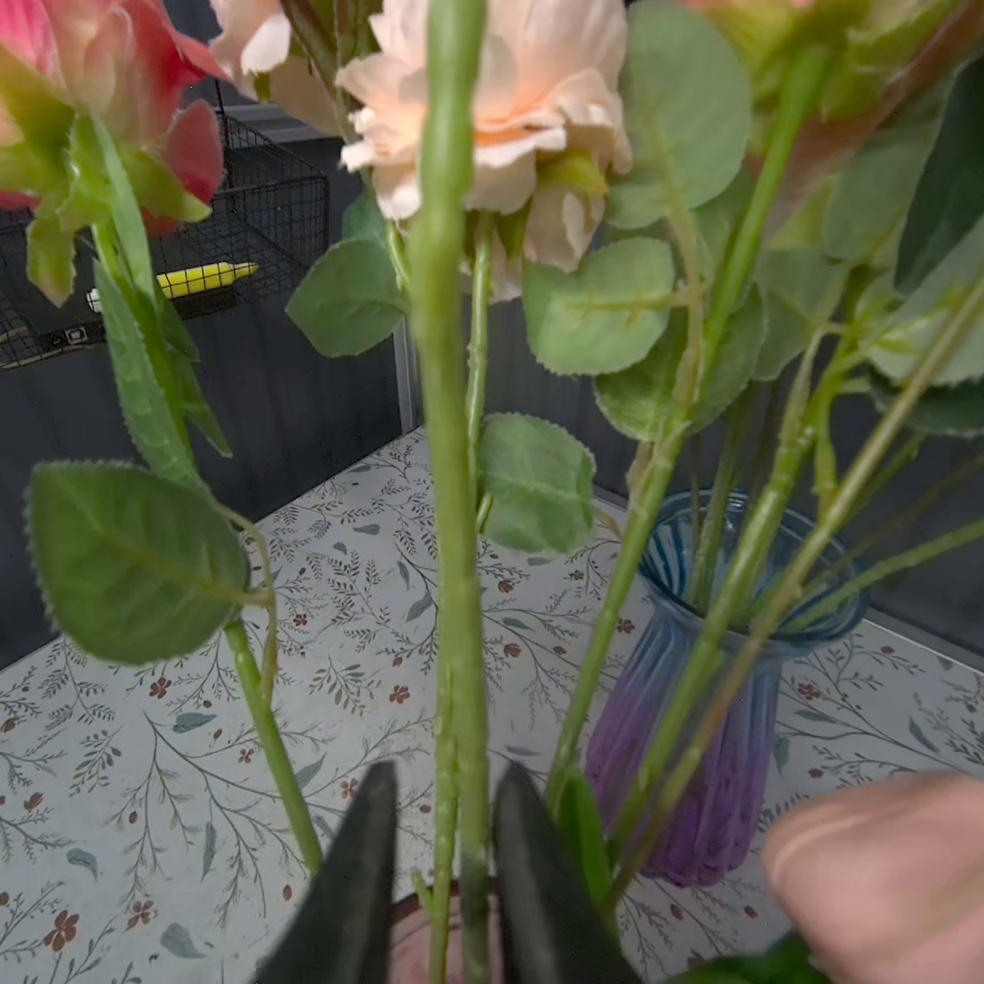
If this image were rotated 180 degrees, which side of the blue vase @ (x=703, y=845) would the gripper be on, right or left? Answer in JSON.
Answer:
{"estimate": "right"}
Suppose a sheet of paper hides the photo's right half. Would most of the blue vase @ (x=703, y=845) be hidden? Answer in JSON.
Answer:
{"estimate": "yes"}
